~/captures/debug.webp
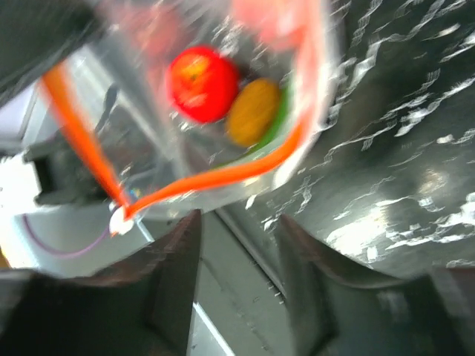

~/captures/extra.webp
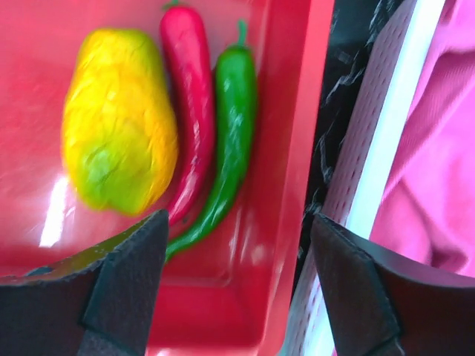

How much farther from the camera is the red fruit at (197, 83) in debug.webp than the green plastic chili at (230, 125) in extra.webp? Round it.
4 inches
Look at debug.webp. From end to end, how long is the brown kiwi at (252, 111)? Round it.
3 inches
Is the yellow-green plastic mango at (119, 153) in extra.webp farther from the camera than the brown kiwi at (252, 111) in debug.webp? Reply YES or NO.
NO
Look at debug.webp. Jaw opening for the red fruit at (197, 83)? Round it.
3 inches
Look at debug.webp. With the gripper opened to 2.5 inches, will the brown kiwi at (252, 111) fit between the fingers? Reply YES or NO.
YES
